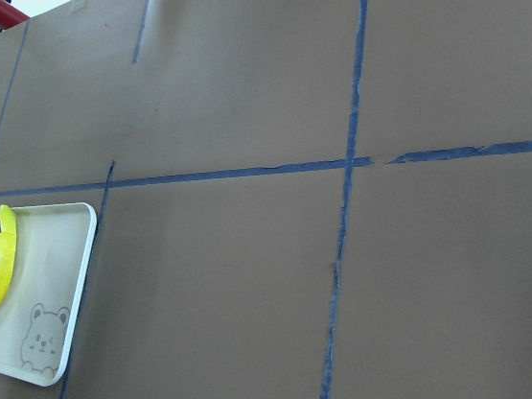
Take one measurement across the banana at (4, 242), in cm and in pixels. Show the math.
Real size ≈ 14.0 cm
Edges: (4, 205), (4, 296)
Size in the image = 296 - 205 = 91 px
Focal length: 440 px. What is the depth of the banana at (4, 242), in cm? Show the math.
Distance = focal length * real size / size in the image = 440 * 14.0 / 91 = 67.7 cm
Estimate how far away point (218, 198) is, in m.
0.53
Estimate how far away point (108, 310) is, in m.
0.58
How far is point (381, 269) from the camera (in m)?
0.41
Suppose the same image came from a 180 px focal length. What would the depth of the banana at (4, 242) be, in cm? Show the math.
Distance = focal length * real size / size in the image = 180 * 14.0 / 91 = 27.7 cm
